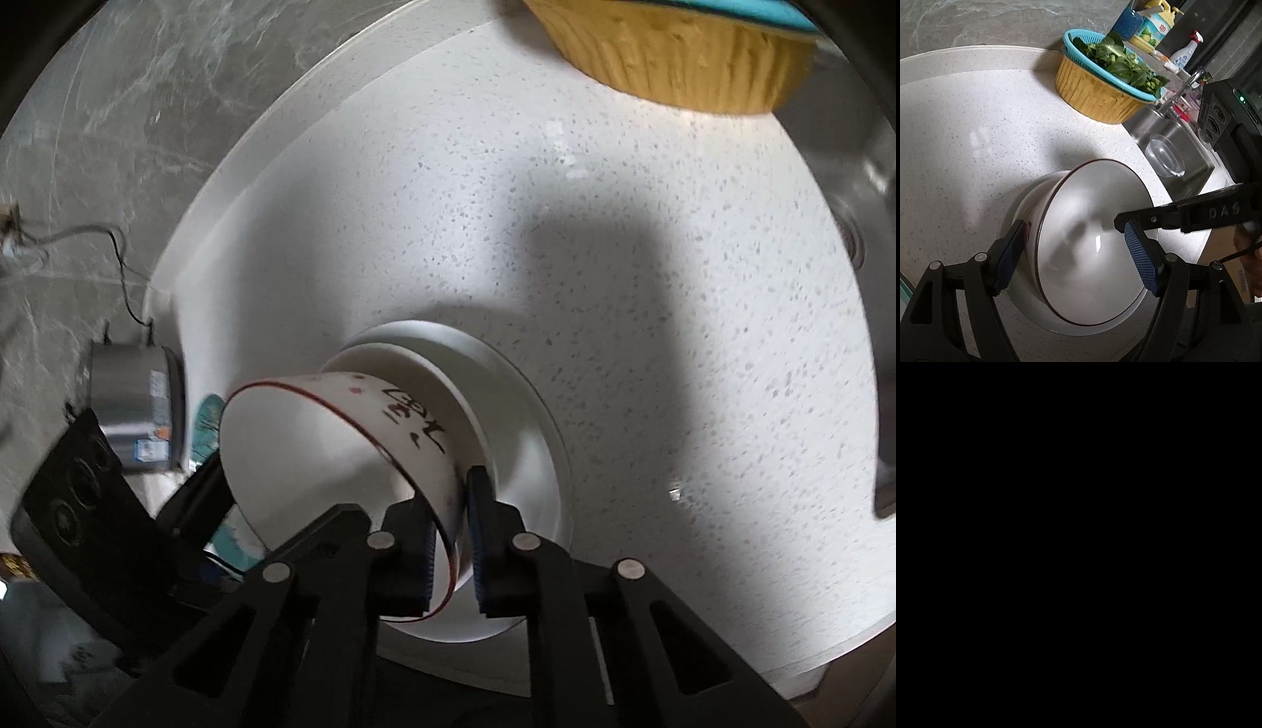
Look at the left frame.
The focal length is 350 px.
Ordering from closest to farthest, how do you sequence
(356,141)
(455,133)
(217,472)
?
(217,472) → (455,133) → (356,141)

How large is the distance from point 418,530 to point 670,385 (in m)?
0.143

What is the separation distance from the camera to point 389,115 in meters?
0.244

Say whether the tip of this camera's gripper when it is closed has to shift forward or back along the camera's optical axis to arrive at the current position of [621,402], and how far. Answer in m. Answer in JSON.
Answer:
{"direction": "forward", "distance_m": 0.033}

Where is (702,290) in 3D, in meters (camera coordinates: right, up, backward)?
(0.134, 0.048, -0.137)

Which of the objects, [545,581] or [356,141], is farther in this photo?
[356,141]

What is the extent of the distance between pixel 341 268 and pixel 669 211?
0.246m

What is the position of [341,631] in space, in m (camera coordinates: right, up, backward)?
(-0.020, -0.047, -0.050)

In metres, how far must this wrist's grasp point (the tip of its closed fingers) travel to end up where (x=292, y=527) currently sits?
0.093

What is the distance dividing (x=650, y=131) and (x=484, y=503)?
0.228m

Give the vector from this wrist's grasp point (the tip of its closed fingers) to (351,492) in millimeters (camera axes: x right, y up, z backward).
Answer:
(-49, -19, -33)

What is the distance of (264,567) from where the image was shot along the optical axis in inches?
2.54

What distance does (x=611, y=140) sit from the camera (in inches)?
6.08

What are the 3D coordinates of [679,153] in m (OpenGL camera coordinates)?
(0.139, 0.137, -0.133)

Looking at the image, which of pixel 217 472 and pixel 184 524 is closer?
pixel 184 524

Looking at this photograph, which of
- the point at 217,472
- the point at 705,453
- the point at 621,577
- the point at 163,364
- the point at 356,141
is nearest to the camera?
the point at 621,577

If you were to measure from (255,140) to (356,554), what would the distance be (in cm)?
49.1

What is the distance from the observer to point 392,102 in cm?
24.4

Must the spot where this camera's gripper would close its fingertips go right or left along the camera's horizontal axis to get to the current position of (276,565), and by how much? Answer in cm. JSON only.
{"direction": "left", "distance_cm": 4.2}

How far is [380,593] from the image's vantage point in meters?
0.066

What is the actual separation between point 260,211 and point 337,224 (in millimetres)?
180

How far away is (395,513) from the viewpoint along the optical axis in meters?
0.095

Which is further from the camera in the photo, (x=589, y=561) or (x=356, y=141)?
(x=356, y=141)

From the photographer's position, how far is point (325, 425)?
15.8 cm

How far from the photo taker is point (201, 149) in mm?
287

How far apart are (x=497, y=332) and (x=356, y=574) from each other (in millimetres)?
158

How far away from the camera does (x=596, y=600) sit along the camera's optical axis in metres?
0.061
